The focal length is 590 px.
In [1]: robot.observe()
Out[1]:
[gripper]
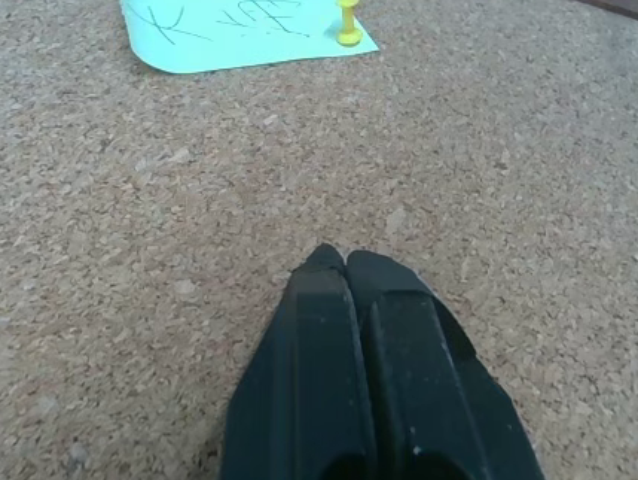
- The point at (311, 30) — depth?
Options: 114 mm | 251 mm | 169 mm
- 169 mm
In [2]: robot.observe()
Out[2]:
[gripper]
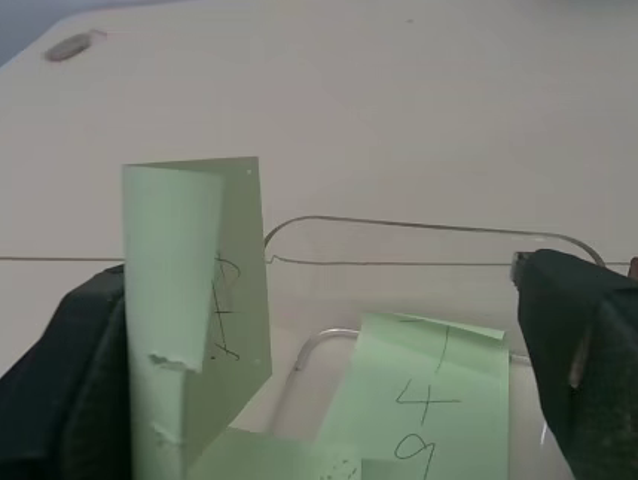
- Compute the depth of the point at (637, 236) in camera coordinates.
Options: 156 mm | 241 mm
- 241 mm
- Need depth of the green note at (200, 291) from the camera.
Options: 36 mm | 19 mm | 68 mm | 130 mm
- 68 mm
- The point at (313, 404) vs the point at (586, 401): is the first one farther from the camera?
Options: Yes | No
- Yes
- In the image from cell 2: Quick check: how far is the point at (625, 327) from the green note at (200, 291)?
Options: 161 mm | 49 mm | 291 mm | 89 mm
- 49 mm
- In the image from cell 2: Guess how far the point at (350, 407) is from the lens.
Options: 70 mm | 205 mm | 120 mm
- 205 mm
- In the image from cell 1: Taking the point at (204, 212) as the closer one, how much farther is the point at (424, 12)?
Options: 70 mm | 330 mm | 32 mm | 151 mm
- 70 mm
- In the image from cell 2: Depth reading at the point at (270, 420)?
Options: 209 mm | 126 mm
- 209 mm
